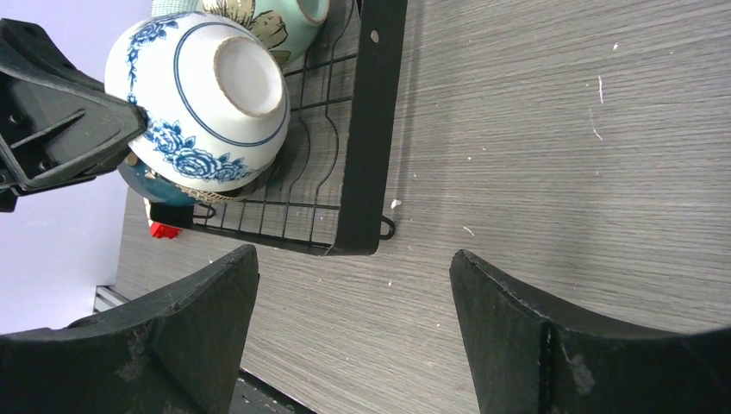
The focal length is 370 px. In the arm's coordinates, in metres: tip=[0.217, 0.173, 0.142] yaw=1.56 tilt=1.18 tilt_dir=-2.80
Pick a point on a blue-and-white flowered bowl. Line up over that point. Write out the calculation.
Blue-and-white flowered bowl: pixel (191, 68)
Spot straight below the gripper: (482, 265)
Gap right in the picture: about -0.088 m
Gap up in the picture: about 0.102 m
Picture right, in the arm's axes = (cos(yaw), sin(yaw)) = (cos(1.56), sin(1.56)) = (0.011, 1.000)
Picture up, in the arm's axes = (-sin(yaw), cos(yaw)) = (-1.000, 0.011)
Move = gap right * picture right + gap up * picture up = -0.088 * (0.011, 1.000) + 0.102 * (-1.000, 0.011) = (-0.103, -0.087) m
Target = tip + move = (0.217, 0.173) + (-0.103, -0.087) = (0.114, 0.086) m
Length of the move = sqrt((-0.103)^2 + (-0.087)^2) = 0.135 m
Lined up already (within 0.02 m)? 0.135 >= 0.02, so no
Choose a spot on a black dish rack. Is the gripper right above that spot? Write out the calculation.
Black dish rack: pixel (313, 215)
Spot straight below the gripper: (482, 265)
Gap right in the picture: about -0.159 m
Gap up in the picture: about 0.050 m
Picture right, in the arm's axes = (cos(yaw), sin(yaw)) = (cos(1.56), sin(1.56)) = (0.011, 1.000)
Picture up, in the arm's axes = (-sin(yaw), cos(yaw)) = (-1.000, 0.011)
Move = gap right * picture right + gap up * picture up = -0.159 * (0.011, 1.000) + 0.050 * (-1.000, 0.011) = (-0.052, -0.158) m
Target = tip + move = (0.217, 0.173) + (-0.052, -0.158) = (0.165, 0.015) m
Length of the move = sqrt((-0.052)^2 + (-0.158)^2) = 0.166 m
Lined up (within 0.02 m)? 0.166 >= 0.02, so no
